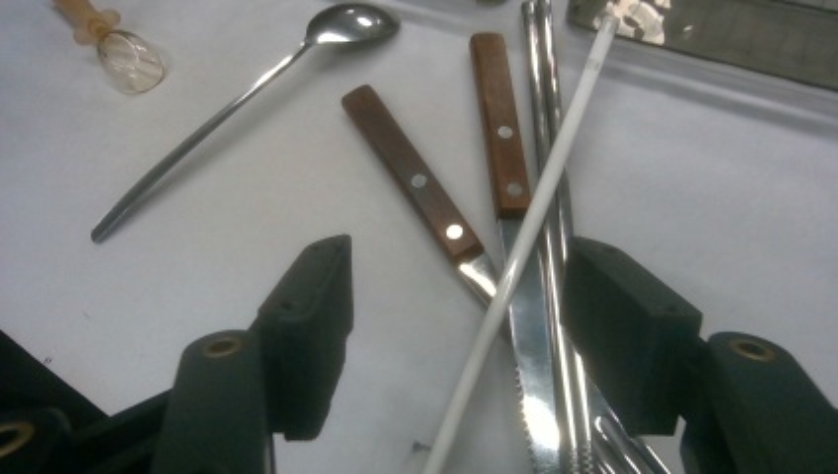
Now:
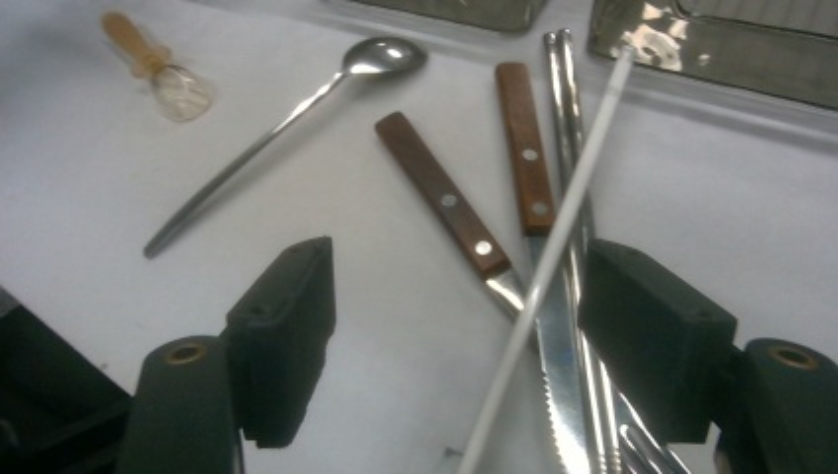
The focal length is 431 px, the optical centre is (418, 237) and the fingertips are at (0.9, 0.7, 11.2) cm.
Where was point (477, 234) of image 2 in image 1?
[448, 216]
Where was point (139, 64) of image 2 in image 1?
[83, 29]
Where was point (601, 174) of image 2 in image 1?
[579, 154]
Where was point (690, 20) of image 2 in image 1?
out of view
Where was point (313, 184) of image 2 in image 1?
[276, 163]
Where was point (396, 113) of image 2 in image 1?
[364, 86]
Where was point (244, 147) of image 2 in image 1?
[201, 122]
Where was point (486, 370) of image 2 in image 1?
[456, 360]
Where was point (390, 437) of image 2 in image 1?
[356, 431]
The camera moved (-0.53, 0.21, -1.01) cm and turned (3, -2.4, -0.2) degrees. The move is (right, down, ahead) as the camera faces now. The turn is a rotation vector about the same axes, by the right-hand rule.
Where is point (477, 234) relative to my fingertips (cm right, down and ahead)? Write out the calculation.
Match in image 1: (448, 216)
Lens distortion: small
Without the rotation = (448, 216) rotated by (-3, 2.4, 0.2) degrees = (466, 239)
Parallax in x = 466 − 477 = -11 px
Pixels from centre = 466 − 418 = 48 px
Depth = (focal length × move right − pixels from centre × move ahead) / parallax = (431 × (-0.53) − 48 × (-1.01)) / (-11) = (-228.43 − (-48.48)) / (-11) = -179.95 / (-11) = 16.4 cm
Right of the camera = (x − centre x) × depth / focal length = (477 − 418) × 16.4 / 431 = 2.2 cm
Down from the camera = (y − centre y) × depth / focal length = (234 − 237) × 16.4 / 431 = -0.1 cm
From the fingertips = (right, down, depth) − fingertips = (2.2, -0.1, 16.4) − (0.9, 0.7, 11.2) = (1.3, -0.8, 5.2) cm
Between the fingers? no
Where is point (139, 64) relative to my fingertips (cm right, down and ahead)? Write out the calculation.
Match in image 1: (83, 29)
Lens distortion: small
Without the rotation = (83, 29) rotated by (-3, 2.4, 0.2) degrees = (119, 61)
Parallax in x = 119 − 139 = -20 px
Pixels from centre = 119 − 418 = -299 px
Depth = (focal length × move right − pixels from centre × move ahead) / parallax = (431 × (-0.53) − (-299) × (-1.01)) / (-20) = (-228.43 − 301.99) / (-20) = -530.42 / (-20) = 26.5 cm
Right of the camera ≈ -17.4 cm
Down from the camera ≈ -10.8 cm
From the fingertips = (right, down, depth) − fingertips = (-17.4, -10.8, 26.5) − (0.9, 0.7, 11.2) = (-18.3, -11.5, 15.3) cm
Between the fingers? no
